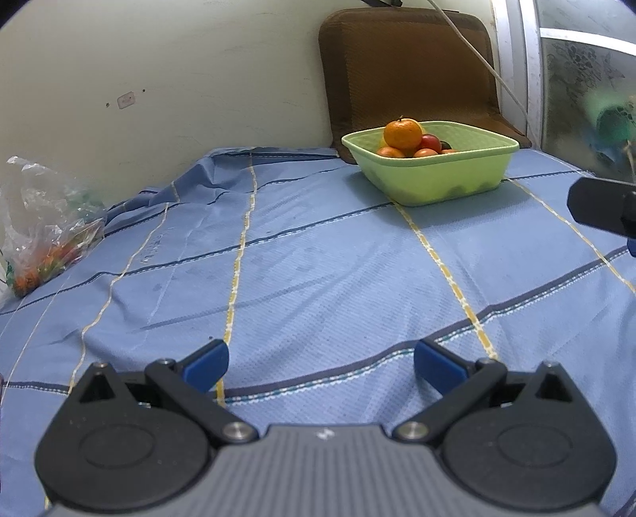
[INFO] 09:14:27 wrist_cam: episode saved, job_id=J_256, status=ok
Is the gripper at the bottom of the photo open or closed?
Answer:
The gripper is open.
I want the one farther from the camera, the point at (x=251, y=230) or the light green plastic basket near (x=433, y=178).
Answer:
The point at (x=251, y=230).
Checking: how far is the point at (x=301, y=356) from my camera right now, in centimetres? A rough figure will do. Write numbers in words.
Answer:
Seventeen centimetres.
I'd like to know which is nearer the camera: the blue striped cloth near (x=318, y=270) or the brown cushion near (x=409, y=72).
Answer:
The blue striped cloth.
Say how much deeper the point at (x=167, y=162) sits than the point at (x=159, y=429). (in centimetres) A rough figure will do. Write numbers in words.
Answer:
Forty-one centimetres.
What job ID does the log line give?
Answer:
J_256
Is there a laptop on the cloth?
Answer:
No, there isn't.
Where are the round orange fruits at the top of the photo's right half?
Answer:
They are in the light green basket.
